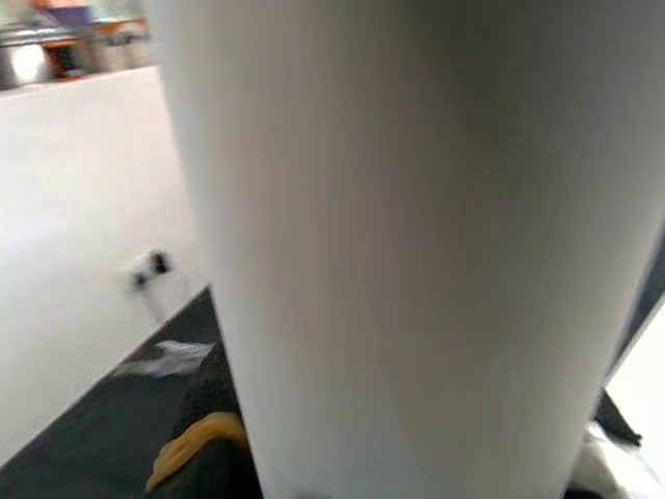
The distance from the camera to the spot at pixel (289, 45) is 0.040 meters.
From where the picture was taken, the spot at pixel (504, 55) is about 0.040 meters away.
From the viewpoint of this photo, the leg at (416, 260) is 0.049 meters away.
The scene depth at the spot at pixel (418, 44) is 0.039 meters.
The spot at pixel (266, 104) appears at a camera distance of 0.044 meters.
The camera sees the spot at pixel (328, 111) at a depth of 0.043 meters.
The scene depth at the spot at pixel (254, 72) is 0.042 meters.
